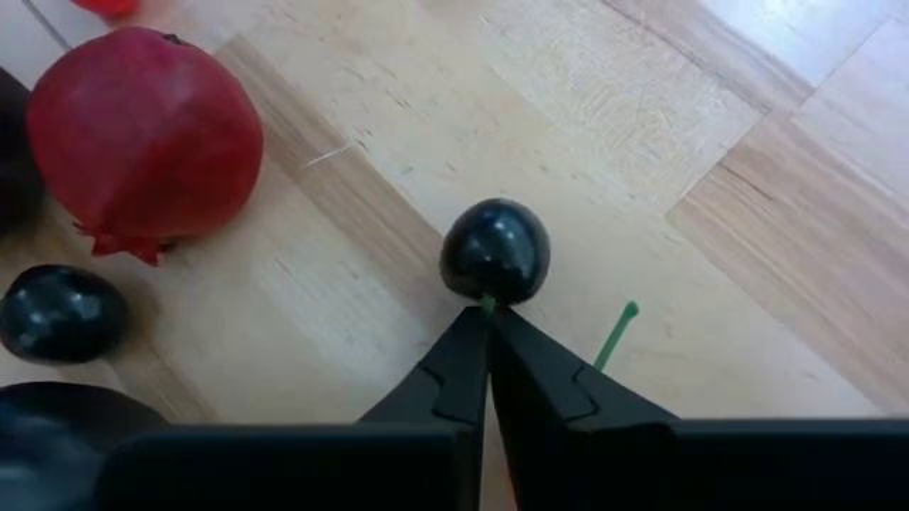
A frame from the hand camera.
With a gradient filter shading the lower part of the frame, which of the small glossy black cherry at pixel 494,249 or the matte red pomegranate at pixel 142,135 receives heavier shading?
The small glossy black cherry.
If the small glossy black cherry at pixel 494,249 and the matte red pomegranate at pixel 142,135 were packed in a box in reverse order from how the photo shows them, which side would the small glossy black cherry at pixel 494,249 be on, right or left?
Left.
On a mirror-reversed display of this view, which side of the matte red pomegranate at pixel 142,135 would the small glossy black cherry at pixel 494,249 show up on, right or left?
Left.
